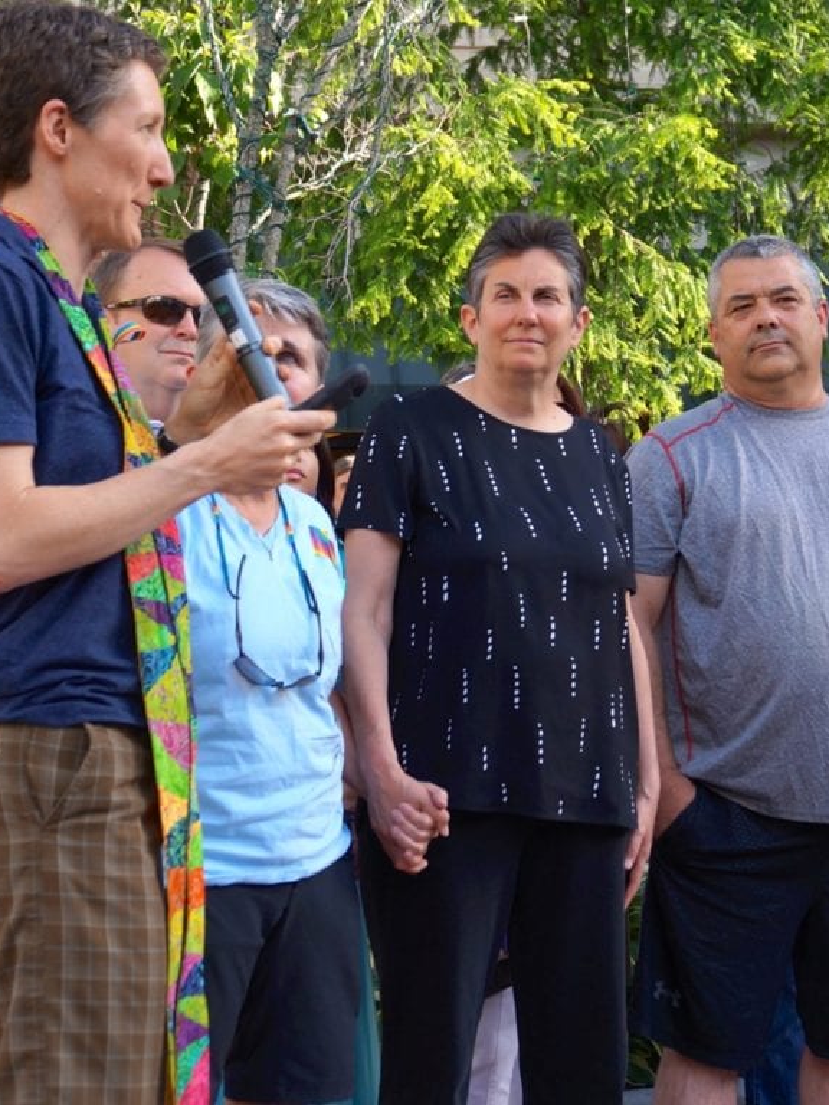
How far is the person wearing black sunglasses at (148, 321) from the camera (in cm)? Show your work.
Opposite edges: (110, 253), (165, 421)
True size ≈ 35.1 cm
Size in the image = √((165 - 110)² + (421 - 253)²) = 177 px
Focal length ≈ 1850 px
Depth = focal length × true size / size in the image = 1850 × 35.1 / 177 = 366.9 cm
